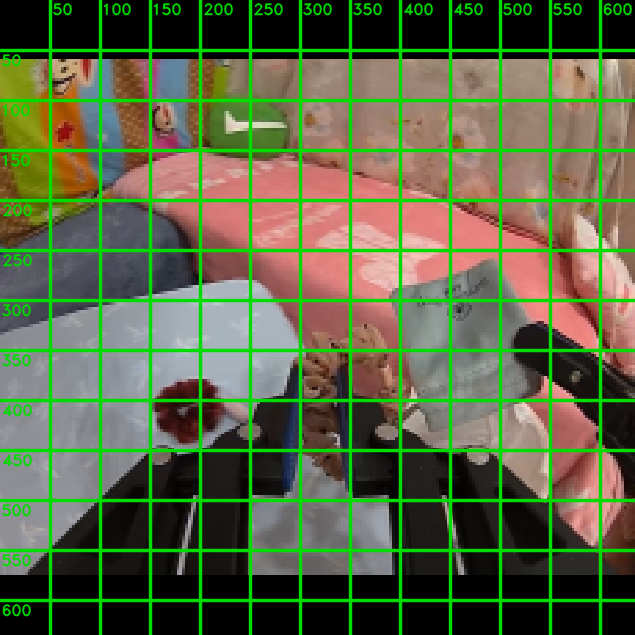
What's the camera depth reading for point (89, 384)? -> Point (89, 384) sits about 0.305 metres away.
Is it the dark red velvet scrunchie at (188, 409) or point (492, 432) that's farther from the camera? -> Point (492, 432), by depth.
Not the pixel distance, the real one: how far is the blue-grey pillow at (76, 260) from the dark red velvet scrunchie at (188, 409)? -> Just about 0.549 metres.
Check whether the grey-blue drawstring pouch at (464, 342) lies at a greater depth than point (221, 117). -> no
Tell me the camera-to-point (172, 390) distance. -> The camera is 0.306 metres from point (172, 390).
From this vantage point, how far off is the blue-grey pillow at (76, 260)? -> Approximately 0.525 metres.
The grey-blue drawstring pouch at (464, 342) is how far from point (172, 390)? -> About 0.304 metres apart.
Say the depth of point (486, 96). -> Around 0.603 metres.
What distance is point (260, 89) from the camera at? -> Approximately 0.978 metres.
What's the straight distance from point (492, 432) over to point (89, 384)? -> About 0.611 metres, straight-line.
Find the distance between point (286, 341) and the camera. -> Approximately 0.427 metres.
